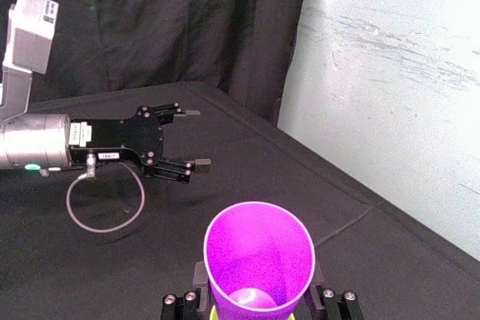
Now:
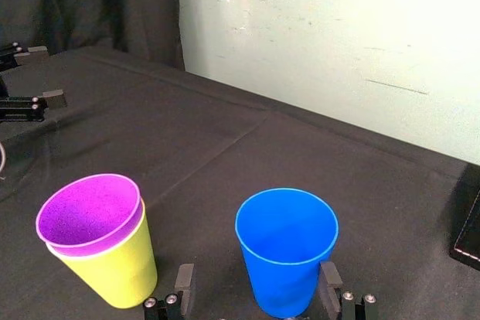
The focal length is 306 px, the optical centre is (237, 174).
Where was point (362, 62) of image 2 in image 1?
[462, 167]
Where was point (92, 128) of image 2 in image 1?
[203, 177]
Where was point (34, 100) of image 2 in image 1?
[188, 165]
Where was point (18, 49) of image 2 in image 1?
[178, 110]
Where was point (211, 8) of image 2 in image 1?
[315, 71]
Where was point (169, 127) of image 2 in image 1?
[274, 196]
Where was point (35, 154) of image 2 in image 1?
[153, 191]
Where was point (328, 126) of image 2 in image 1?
[430, 240]
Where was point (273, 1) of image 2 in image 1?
[382, 85]
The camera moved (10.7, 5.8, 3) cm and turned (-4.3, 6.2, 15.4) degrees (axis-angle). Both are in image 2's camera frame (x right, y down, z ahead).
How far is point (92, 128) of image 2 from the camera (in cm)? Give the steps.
Match in image 1: (203, 177)
Lens distortion: small
With the camera's turn undone = (203, 177) rotated by (4.3, -6.2, -15.4) degrees = (168, 168)
Disparity in x = 168 - 92 = 76 px
Pixels from centre = 168 - 237 = -69 px
Depth = (focal length · move right - pixels from centre · move ahead) / disparity = (306 · 10.7 - (-69) · 3) / 76 = (3274.2 - (-207)) / 76 = 3481.2 / 76 = 45.8 cm
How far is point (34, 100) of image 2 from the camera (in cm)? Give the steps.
Match in image 1: (188, 165)
Lens distortion: small
With the camera's turn undone = (188, 165) rotated by (4.3, -6.2, -15.4) degrees = (150, 160)
Disparity in x = 150 - 34 = 116 px
Pixels from centre = 150 - 237 = -87 px
Depth = (focal length · move right - pixels from centre · move ahead) / disparity = (306 · 10.7 - (-87) · 3) / 116 = (3274.2 - (-261)) / 116 = 3535.2 / 116 = 30.5 cm
